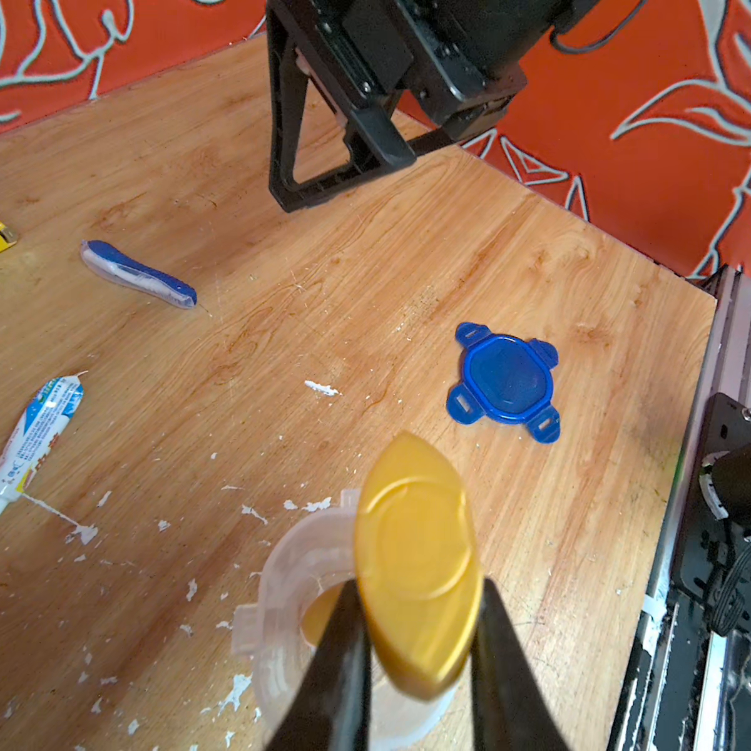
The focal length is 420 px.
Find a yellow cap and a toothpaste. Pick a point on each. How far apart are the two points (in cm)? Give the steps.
Yellow cap: at (419, 572), depth ≈ 8.0 cm
Toothpaste: at (52, 408), depth ≈ 28.5 cm
Gap across the image ≈ 25.1 cm
Depth gap = 28.5 − 8.0 = 20.5 cm
Distance = √(gap across the image² + depth gap²) = √(25.1² + 20.5²) = 32.4 cm
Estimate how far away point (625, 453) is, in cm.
38.1
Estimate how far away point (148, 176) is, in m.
0.440
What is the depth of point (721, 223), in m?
0.525
